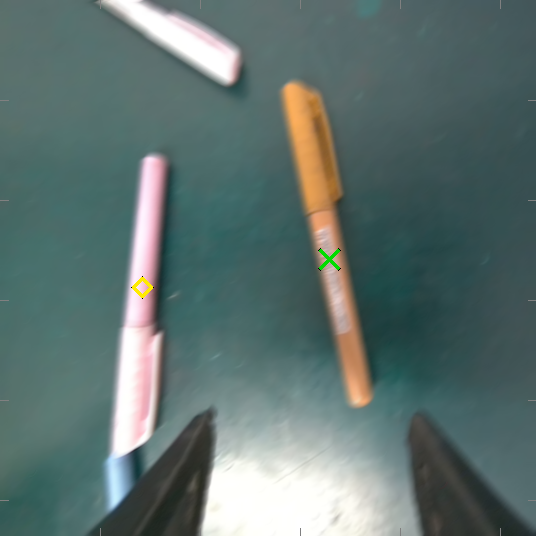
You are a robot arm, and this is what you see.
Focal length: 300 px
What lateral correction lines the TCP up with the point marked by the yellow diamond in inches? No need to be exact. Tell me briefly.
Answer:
Maybe 3 inches left.
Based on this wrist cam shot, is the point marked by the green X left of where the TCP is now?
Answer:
No.
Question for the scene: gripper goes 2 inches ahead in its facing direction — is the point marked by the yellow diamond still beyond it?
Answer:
Yes.
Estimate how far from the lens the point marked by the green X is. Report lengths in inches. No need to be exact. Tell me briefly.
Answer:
Looks like 5 inches.
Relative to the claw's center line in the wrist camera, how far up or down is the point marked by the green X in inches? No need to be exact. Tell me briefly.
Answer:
I'd say 1 inch up.
